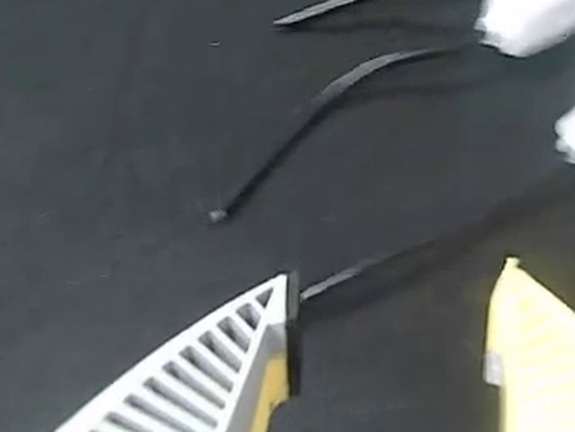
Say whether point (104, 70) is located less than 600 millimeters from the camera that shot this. Yes
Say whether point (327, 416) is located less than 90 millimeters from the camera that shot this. No
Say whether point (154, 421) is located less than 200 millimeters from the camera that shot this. Yes
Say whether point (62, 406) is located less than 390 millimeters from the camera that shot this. Yes
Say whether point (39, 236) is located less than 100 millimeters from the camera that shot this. No
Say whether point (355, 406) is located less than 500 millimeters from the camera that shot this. Yes
